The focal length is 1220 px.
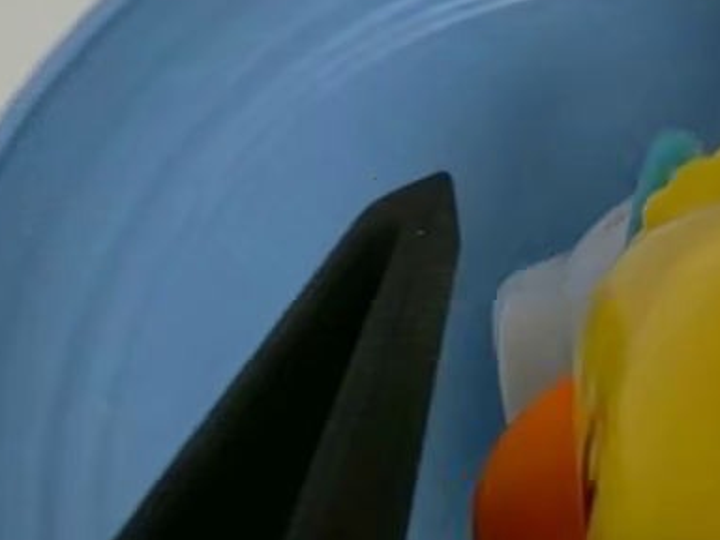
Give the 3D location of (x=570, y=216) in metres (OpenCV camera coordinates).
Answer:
(0.033, -0.008, 0.190)

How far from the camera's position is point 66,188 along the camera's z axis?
0.198 meters

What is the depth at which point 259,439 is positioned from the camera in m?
0.092

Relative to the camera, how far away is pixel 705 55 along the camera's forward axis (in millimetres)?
189

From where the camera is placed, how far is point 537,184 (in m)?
0.193

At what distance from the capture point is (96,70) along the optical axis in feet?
0.642

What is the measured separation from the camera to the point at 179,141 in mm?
202

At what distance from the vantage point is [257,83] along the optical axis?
20.2 centimetres

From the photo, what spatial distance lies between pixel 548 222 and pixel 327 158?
0.037 m

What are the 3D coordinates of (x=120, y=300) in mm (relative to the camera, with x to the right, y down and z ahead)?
(-34, 5, 201)

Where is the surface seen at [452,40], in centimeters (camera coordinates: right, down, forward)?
(1.5, -3.7, 19.9)

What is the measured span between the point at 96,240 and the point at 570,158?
73 millimetres

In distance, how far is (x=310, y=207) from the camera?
0.662 ft

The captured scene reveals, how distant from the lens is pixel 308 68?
0.202m
